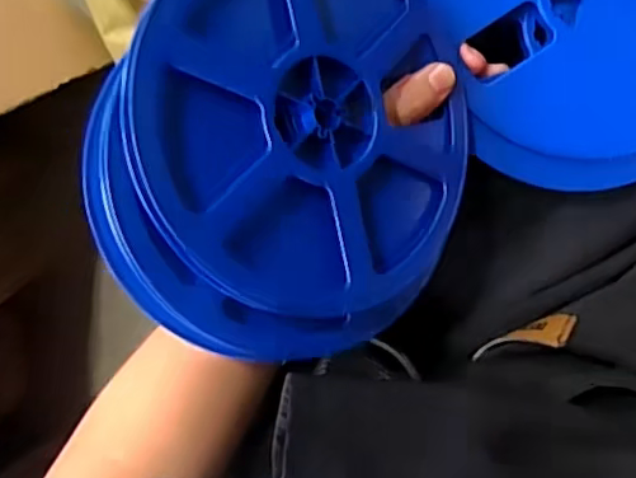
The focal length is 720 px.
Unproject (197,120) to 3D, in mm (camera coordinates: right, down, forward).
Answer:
(-51, -52, 298)

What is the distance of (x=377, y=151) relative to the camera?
0.331m

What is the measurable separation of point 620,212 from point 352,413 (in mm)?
215

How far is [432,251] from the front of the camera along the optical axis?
35.3 cm

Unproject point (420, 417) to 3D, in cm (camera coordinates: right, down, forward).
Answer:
(3.8, 6.5, 27.8)

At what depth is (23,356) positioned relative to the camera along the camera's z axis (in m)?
0.856

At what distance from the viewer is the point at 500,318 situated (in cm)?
40.9

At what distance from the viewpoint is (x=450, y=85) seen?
35.8 centimetres

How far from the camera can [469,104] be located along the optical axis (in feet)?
1.206

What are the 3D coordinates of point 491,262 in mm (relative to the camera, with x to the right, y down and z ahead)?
(99, 11, 412)

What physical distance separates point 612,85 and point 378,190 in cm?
13.9

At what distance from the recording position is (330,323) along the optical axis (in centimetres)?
34.2

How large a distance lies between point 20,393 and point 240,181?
0.671 metres

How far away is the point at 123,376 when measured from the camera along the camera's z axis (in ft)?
1.225

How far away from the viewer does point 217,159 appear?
302 mm
